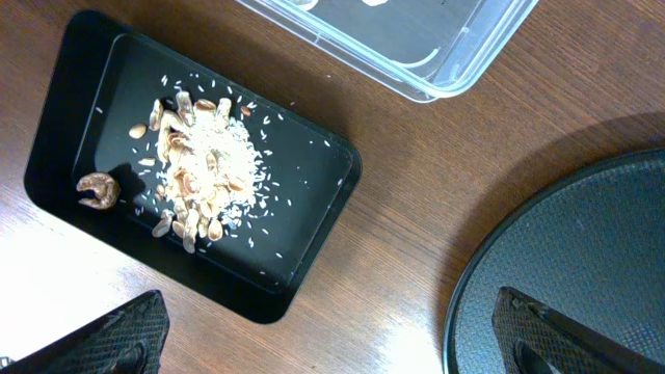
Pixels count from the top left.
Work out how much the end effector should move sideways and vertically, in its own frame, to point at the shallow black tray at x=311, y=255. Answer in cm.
2.2 centimetres to the left, 12.8 centimetres down
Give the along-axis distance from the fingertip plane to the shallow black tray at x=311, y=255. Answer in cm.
approximately 19.2 centimetres
